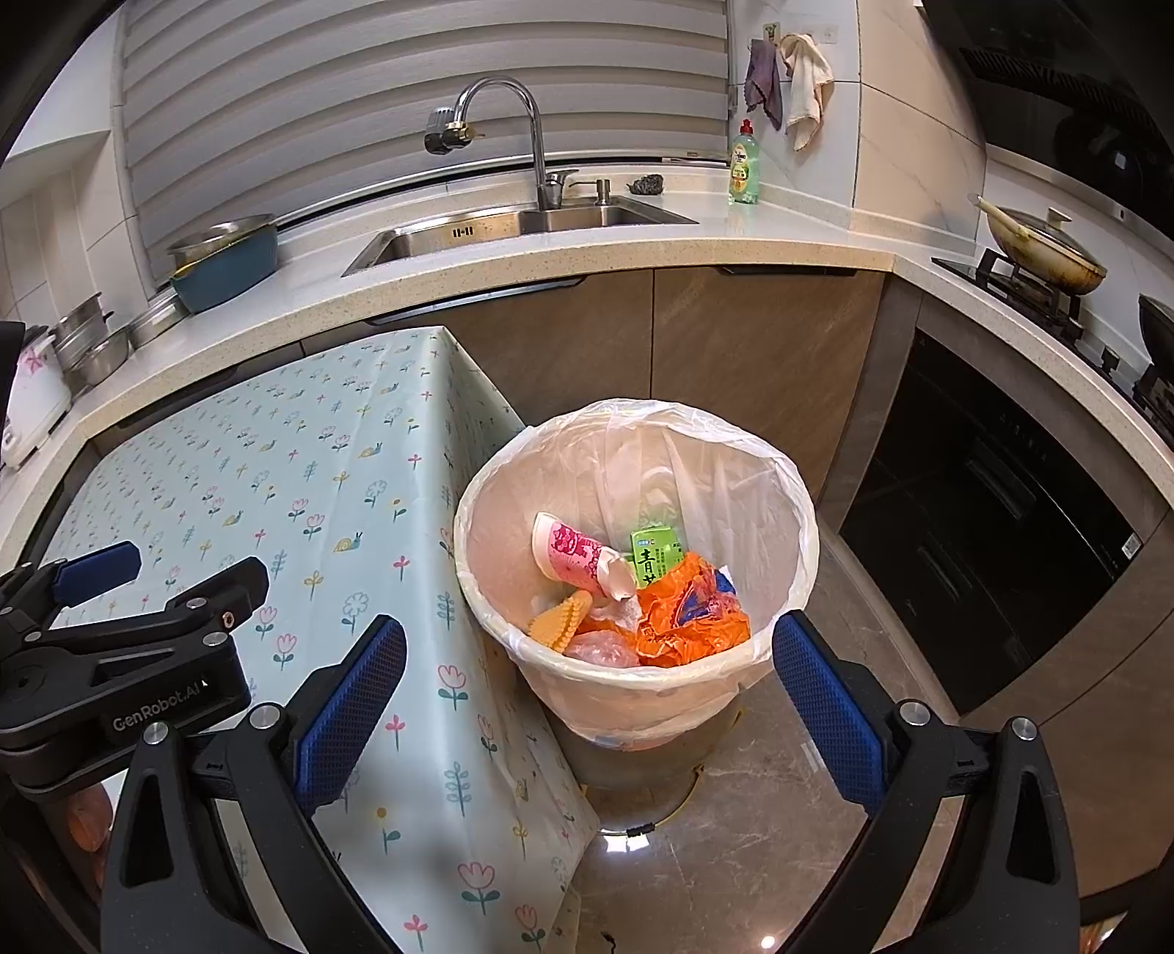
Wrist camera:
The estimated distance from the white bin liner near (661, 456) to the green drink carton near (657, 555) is 3.8 inches.
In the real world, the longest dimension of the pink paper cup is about 4.1 inches.
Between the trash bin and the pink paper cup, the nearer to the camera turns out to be the trash bin.
